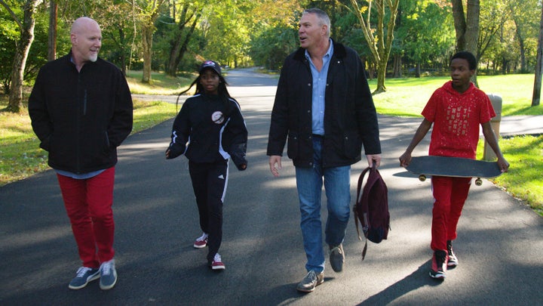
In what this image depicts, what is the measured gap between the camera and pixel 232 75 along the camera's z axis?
226 feet

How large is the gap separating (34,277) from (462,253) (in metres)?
3.76

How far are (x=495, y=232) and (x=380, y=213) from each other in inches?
82.3

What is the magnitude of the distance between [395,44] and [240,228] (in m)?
52.0

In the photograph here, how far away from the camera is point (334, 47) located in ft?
13.1

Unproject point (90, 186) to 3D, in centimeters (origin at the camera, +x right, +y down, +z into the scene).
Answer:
(-141, 26, 397)

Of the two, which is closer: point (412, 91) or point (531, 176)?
point (531, 176)

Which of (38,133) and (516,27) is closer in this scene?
(38,133)

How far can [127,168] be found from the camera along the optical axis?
9047mm

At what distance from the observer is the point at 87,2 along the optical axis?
16141 millimetres

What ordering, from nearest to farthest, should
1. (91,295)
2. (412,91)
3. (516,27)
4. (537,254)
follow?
(91,295)
(537,254)
(412,91)
(516,27)

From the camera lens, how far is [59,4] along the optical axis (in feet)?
50.8

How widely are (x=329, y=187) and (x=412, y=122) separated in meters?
12.8

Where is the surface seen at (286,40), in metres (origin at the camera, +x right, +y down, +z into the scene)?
(1.99, -14.45, 65.38)

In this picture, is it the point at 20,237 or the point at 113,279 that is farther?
the point at 20,237

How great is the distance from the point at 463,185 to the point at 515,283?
88 centimetres

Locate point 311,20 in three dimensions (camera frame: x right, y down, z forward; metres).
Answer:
(0.30, -1.00, 3.85)

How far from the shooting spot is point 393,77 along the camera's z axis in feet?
210

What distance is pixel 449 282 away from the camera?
407 cm

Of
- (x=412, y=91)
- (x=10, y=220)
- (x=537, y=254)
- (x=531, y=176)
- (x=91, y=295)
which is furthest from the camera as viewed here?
(x=412, y=91)

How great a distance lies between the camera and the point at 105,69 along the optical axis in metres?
3.99

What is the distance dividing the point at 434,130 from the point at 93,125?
288 cm

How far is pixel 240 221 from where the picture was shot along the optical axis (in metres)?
5.81
